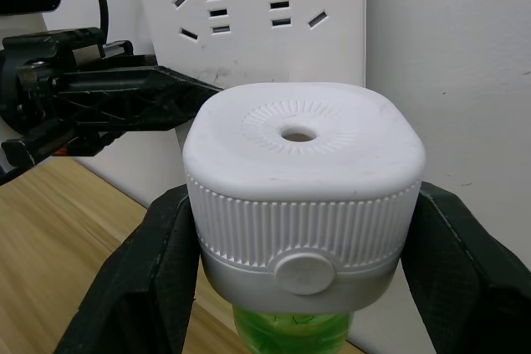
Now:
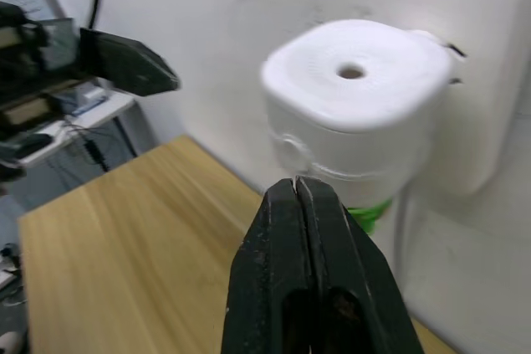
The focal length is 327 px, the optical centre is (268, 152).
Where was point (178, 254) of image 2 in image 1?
[63, 286]
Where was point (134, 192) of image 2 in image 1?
[2, 222]
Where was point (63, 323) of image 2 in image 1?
out of view
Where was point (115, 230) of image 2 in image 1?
out of view
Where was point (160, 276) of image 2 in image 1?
[40, 314]
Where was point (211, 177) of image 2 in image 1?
[98, 198]
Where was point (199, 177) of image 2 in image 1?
[85, 199]
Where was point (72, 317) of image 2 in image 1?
out of view
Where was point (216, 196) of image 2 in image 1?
[105, 218]
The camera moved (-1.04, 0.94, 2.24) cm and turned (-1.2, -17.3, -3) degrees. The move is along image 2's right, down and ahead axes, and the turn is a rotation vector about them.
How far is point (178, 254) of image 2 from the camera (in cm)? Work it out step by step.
Match in image 1: (63, 286)
Lens distortion: small
Without the rotation = (63, 286) rotated by (1.2, 17.3, 3) degrees = (177, 255)
Shift in x = 177 - 178 = -1 px, too small to triangulate
Depth: about 39.1 cm
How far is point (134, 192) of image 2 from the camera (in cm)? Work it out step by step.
Match in image 1: (2, 222)
Lens distortion: small
Without the rotation = (2, 222) rotated by (1.2, 17.3, 3) degrees = (135, 195)
Shift in y = 195 - 192 = 3 px, too small to triangulate
Depth: about 51.9 cm
